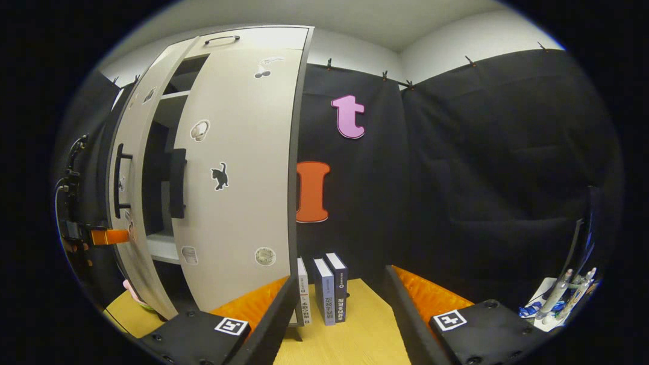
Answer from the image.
> What depth does the camera see the spot at (355, 58) at?
1209 millimeters
> Need to know the nearer one: the spot at (217, 260) or the spot at (327, 82).
The spot at (217, 260)
> Taking depth into account, what's the distance between the spot at (455, 134) and the spot at (401, 168)?
390 millimeters
> the depth at the spot at (401, 168)?
1021 millimeters
